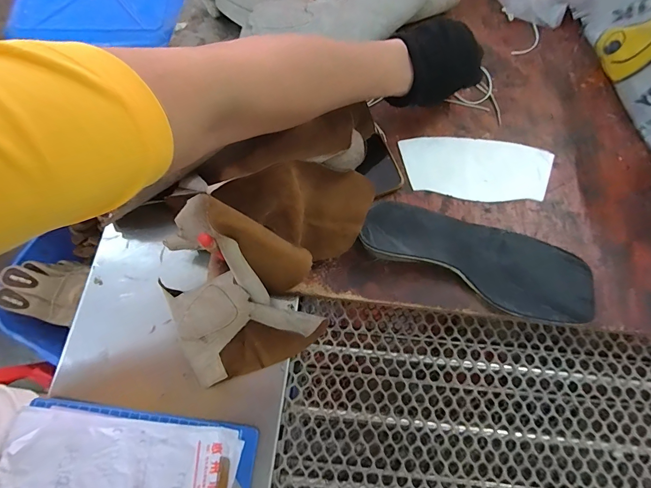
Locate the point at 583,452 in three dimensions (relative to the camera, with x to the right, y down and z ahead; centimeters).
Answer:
(26.8, 21.6, 36.2)

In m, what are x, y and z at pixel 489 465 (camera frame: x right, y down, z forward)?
(0.166, 0.225, 0.354)

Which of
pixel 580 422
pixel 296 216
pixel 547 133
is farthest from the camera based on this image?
pixel 547 133

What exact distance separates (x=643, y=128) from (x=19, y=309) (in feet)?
4.259

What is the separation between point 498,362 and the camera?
384mm

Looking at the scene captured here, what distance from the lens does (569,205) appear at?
0.397 m

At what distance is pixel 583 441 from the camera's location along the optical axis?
1.197ft

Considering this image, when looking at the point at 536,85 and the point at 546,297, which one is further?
the point at 536,85

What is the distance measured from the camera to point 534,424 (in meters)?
0.366

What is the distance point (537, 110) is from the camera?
43.6cm

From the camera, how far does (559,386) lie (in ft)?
1.238

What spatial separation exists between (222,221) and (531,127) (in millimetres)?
390

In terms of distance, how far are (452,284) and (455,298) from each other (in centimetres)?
1.4

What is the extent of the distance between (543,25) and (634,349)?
1.394 feet

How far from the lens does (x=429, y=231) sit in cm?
34.6

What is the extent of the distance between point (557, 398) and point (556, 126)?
1.041 ft

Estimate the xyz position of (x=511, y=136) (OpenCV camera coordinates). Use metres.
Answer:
(0.227, -0.131, 0.424)

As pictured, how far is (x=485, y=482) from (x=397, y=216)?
28.1cm

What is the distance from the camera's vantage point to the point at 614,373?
38.1 cm

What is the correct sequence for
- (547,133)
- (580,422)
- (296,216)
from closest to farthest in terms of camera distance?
(296,216) < (580,422) < (547,133)

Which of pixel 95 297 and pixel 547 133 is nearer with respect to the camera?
pixel 95 297

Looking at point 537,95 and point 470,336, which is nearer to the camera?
point 470,336

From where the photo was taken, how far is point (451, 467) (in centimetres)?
35.1
